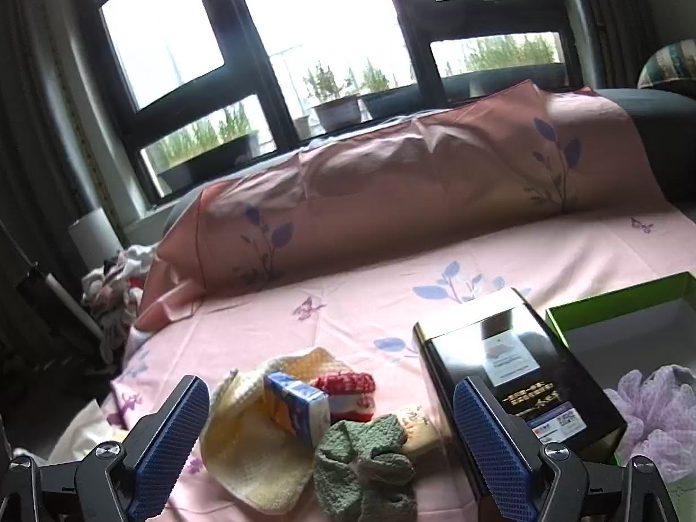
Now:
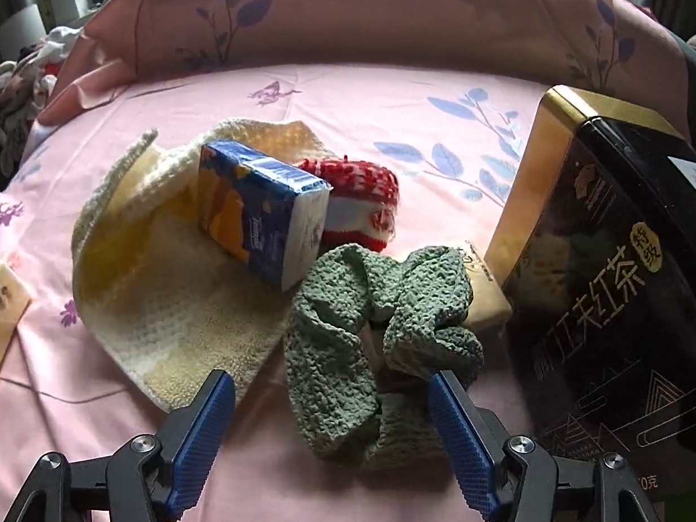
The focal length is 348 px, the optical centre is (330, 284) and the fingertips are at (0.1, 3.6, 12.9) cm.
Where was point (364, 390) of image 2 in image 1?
[353, 489]
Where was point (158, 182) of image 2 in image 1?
[243, 396]
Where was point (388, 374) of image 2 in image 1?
[365, 481]
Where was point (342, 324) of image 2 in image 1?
[339, 459]
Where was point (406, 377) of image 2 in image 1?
[373, 481]
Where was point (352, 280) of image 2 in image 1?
[344, 438]
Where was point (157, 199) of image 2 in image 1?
[244, 405]
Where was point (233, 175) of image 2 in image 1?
[280, 394]
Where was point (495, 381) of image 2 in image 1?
[438, 478]
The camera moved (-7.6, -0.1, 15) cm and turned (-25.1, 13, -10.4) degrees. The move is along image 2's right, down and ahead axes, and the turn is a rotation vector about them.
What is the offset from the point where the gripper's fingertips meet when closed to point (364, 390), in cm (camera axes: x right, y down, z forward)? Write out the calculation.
Match in image 1: (353, 489)
Lens distortion: noticeable, but triangulation still works here
With the camera's turn undone = (353, 489) rotated by (25.1, -13, 10.4) degrees = (255, 313)
Disparity in x = 255 − 364 = -109 px
Pixels from centre = 255 − 330 = -75 px
Depth = (focal length × move right − pixels from centre × move ahead) / disparity = (348 × (-7.6) − (-75) × 15) / (-109) = (-2644.8 − (-1125)) / (-109) = -1519.8 / (-109) = 13.9 cm
Right of the camera ≈ 1.4 cm
Down from the camera ≈ 4.4 cm
Offset = (right, down, depth) − fingertips = (1.4, 4.4, 13.9) − (0.1, 3.6, 12.9) = (1.3, 0.8, 1.0) cm
Between the fingers? maybe
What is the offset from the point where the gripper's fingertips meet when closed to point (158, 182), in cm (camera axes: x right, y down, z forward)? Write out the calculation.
Match in image 1: (243, 396)
Lens distortion: too large to triangulate
Depth by eye ≈ 16.6 cm
Right of the camera ≈ -9.4 cm
Down from the camera ≈ -5.5 cm
Offset = (right, down, depth) − fingertips = (-9.4, -5.5, 16.6) − (0.1, 3.6, 12.9) = (-9.5, -9.1, 3.7) cm
Between the fingers? no
